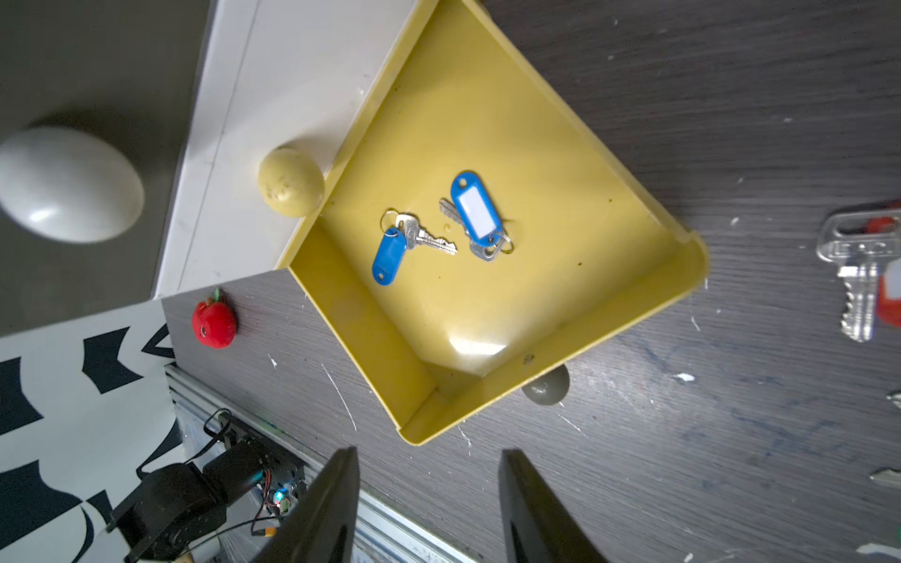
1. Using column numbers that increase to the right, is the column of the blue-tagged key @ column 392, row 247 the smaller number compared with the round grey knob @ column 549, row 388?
Yes.
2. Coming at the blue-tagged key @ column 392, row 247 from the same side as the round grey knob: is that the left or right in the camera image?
Right.
